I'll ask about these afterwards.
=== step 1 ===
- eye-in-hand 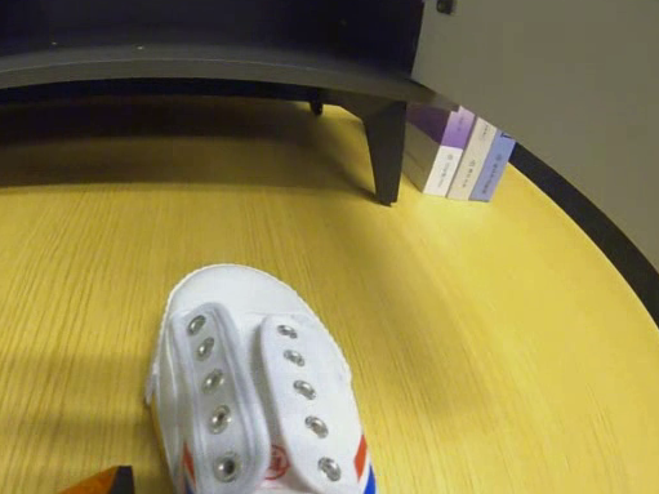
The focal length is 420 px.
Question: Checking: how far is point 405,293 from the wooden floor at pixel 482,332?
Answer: 0.067 m

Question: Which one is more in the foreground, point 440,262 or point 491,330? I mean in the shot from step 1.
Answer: Point 491,330

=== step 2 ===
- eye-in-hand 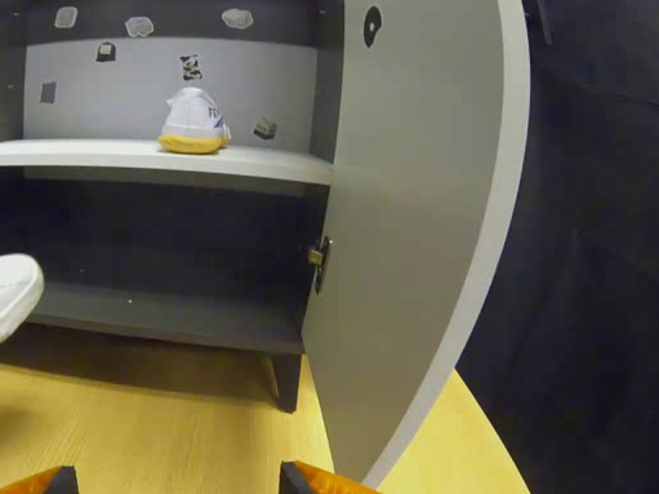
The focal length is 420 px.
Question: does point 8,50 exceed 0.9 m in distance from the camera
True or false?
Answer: False

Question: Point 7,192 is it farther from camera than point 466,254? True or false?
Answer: True

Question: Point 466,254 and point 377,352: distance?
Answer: 0.103 m

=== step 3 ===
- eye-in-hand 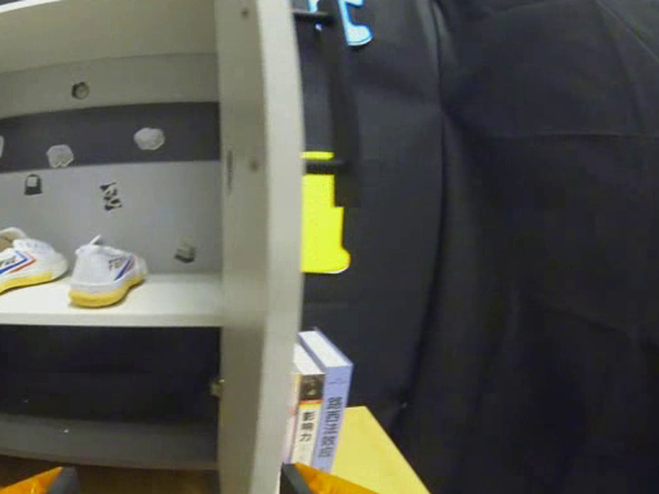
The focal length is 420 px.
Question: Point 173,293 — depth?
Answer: 0.492 m

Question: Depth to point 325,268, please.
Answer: 0.951 m

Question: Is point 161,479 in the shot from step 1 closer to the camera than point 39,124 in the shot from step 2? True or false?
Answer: True

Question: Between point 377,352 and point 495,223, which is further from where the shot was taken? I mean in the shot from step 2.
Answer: Point 377,352

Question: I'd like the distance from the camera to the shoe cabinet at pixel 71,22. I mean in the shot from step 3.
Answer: 0.417 m

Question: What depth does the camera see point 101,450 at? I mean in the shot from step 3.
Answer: 0.373 m

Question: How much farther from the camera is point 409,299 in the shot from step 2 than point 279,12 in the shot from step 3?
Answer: 0.059 m

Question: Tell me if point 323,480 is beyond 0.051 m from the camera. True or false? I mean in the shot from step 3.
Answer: True

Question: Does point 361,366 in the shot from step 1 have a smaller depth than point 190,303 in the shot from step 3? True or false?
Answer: True

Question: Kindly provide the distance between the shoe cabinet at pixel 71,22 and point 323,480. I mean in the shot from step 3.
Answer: 0.640 m

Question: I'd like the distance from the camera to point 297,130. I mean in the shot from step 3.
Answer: 0.167 m

